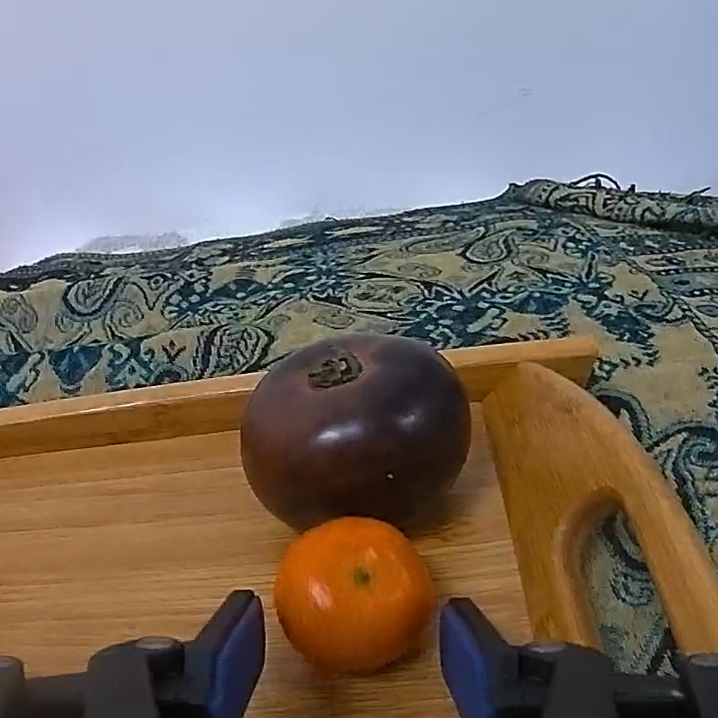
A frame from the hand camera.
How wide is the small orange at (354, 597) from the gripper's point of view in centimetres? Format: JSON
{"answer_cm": 3.7}
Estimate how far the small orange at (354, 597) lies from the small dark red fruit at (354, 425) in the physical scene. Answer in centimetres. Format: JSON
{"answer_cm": 4.6}
